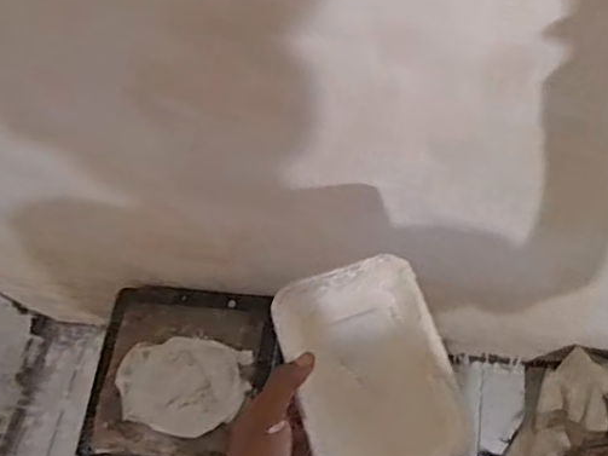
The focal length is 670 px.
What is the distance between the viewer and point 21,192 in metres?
1.01

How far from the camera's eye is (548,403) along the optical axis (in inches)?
48.27

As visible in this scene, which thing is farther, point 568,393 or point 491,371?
point 491,371

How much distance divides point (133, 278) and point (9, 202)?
32.3 centimetres

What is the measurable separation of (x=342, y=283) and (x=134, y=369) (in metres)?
0.56

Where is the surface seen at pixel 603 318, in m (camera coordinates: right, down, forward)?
(0.523, 0.161, 1.111)

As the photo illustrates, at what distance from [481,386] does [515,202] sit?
0.78m

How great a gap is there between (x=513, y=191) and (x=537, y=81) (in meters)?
0.20

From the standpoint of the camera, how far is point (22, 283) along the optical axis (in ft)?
4.09

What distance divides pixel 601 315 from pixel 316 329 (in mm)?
749

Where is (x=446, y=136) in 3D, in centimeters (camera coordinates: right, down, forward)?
(13.6, -8.8, 62.6)

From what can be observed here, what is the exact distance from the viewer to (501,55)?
1.633 ft

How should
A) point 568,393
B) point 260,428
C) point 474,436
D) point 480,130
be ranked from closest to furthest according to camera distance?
1. point 260,428
2. point 480,130
3. point 568,393
4. point 474,436

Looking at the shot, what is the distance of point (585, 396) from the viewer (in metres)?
1.14

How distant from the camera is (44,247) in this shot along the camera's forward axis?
1.15 m

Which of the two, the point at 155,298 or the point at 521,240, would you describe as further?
the point at 155,298

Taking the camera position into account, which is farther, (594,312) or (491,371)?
(491,371)

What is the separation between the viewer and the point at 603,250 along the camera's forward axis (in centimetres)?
78.6

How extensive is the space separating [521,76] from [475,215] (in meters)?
0.28

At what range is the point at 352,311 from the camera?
572 millimetres

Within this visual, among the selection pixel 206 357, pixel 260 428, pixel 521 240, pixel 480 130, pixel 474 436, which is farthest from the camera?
pixel 474 436

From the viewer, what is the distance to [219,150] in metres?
0.75

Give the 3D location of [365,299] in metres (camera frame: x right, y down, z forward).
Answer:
(0.054, 0.060, 0.573)
